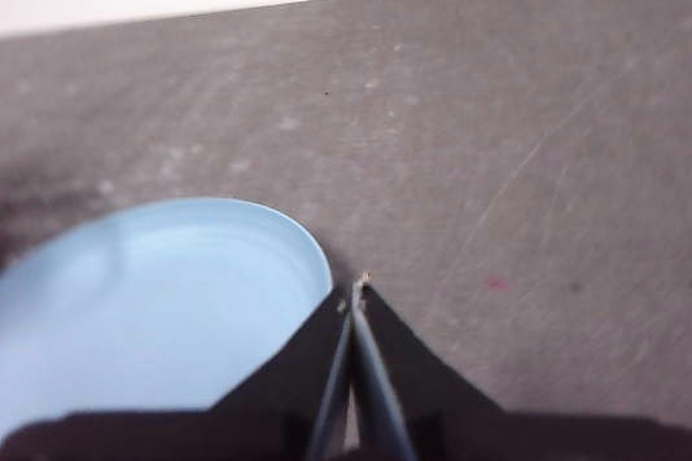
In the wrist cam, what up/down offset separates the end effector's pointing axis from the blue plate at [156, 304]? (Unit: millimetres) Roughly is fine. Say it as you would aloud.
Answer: One hundred four millimetres down
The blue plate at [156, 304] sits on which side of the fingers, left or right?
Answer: Left
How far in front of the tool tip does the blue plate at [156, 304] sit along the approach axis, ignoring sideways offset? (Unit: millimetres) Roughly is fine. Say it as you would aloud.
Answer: One hundred fifty-nine millimetres
